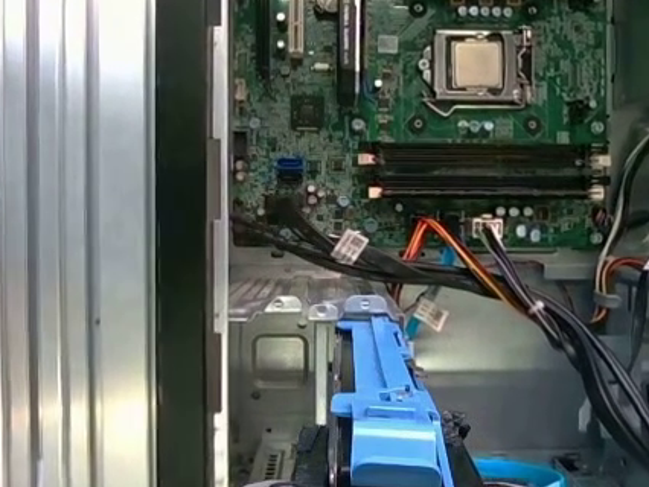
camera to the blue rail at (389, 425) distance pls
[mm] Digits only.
125
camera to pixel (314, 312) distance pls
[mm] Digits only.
250
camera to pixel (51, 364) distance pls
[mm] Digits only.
413
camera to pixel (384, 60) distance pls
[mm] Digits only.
382
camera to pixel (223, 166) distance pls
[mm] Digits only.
238
